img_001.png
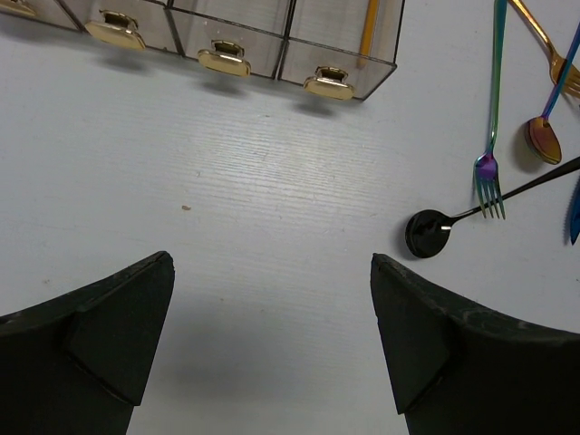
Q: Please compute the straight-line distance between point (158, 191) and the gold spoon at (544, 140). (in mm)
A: About 338 millimetres
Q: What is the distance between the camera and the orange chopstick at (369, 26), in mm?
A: About 308 millimetres
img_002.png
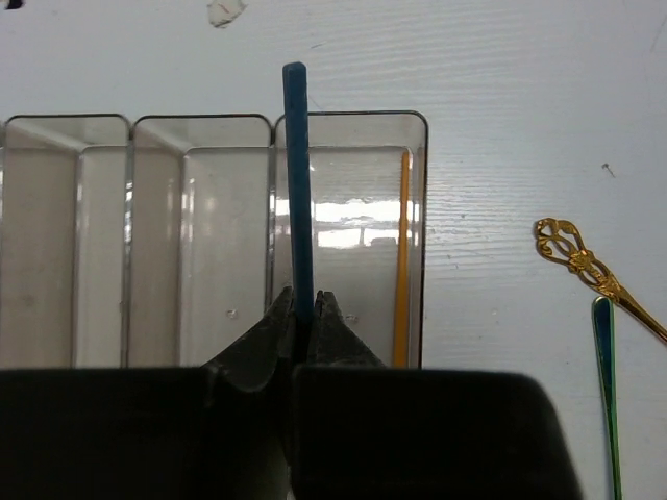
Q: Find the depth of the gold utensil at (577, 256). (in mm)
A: About 244 millimetres
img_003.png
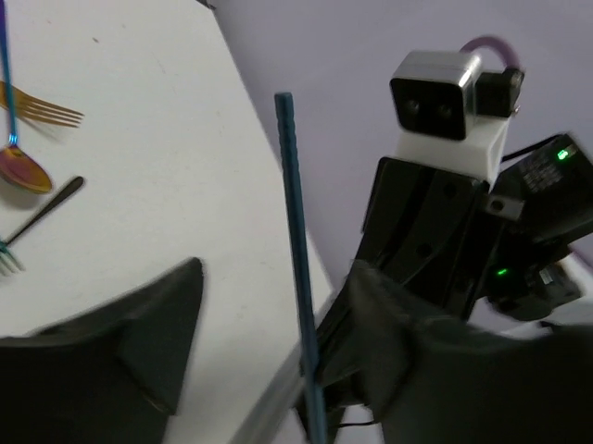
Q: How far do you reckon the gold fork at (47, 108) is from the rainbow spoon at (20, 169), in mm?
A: About 85 millimetres
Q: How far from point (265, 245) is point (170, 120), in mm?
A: About 246 millimetres
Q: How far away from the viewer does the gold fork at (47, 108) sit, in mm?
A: About 335 millimetres
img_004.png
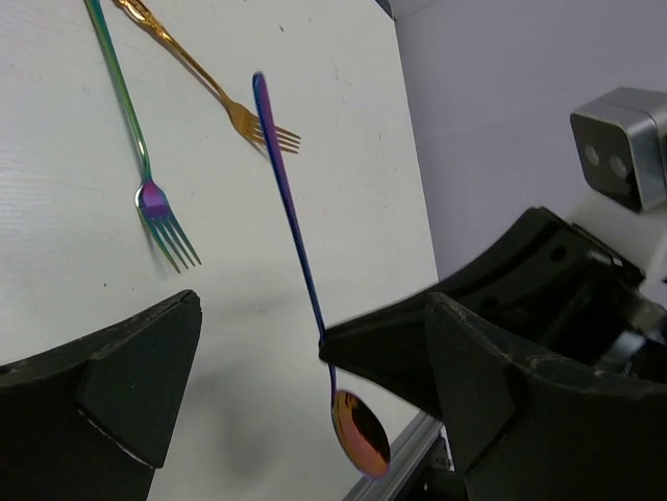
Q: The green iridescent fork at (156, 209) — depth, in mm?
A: About 264 millimetres
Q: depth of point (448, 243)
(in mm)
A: About 788 millimetres
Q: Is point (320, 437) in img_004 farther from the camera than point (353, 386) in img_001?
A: Yes
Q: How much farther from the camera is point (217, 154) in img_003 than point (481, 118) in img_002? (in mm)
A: 327 millimetres
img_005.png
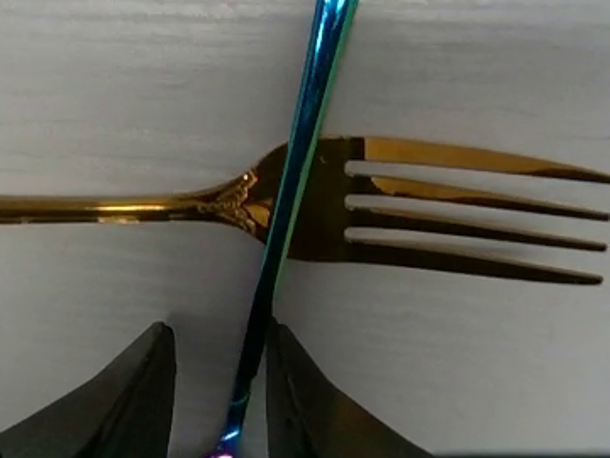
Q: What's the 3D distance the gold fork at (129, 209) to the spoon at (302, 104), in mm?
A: About 43 millimetres
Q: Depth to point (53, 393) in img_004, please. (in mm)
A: About 71 millimetres
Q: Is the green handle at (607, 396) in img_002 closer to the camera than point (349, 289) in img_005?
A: No
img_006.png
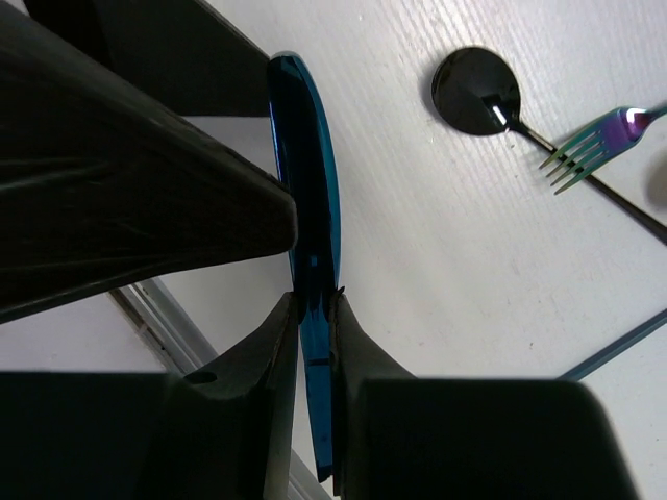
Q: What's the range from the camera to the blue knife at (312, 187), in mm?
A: About 114 millimetres
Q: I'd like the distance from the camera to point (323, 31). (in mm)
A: About 212 millimetres
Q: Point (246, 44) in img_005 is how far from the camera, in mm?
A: About 132 millimetres
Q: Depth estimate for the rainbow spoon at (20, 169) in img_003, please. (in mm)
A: About 282 millimetres
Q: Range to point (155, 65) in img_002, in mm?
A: About 282 millimetres
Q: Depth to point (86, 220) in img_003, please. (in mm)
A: About 333 millimetres
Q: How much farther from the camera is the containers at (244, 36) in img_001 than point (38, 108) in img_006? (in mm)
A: 182 millimetres
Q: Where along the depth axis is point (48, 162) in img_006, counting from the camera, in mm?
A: About 66 millimetres
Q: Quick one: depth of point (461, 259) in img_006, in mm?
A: About 252 millimetres
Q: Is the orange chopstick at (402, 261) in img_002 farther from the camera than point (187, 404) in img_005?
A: Yes
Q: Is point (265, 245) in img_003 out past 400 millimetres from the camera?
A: Yes
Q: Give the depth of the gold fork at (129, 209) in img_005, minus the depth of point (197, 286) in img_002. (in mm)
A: -136 millimetres
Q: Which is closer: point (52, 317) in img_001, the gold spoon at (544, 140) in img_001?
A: Point (52, 317) in img_001
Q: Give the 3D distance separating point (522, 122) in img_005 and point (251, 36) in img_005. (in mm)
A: About 56 millimetres
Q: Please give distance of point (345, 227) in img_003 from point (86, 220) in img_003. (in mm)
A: About 581 millimetres
